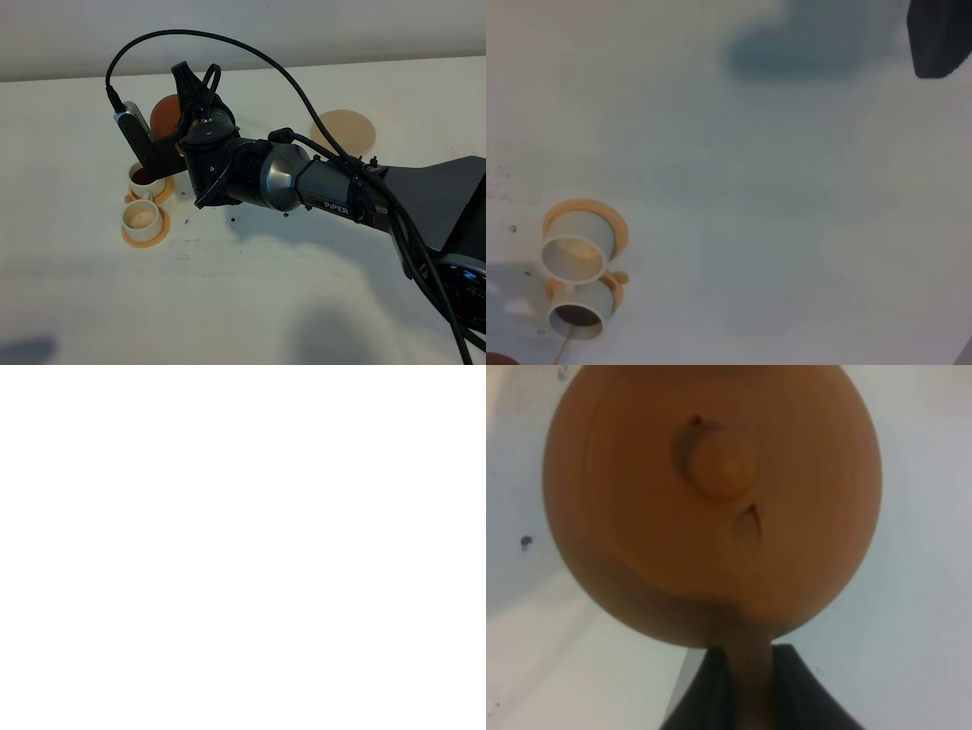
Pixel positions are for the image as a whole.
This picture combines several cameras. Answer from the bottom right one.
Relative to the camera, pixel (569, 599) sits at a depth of 23.6 centimeters.
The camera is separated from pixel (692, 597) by 13.1 centimeters.
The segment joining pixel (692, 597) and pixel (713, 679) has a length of 3.8 centimeters.
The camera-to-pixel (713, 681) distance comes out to 9.6 centimeters.
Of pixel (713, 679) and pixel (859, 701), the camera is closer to pixel (713, 679).
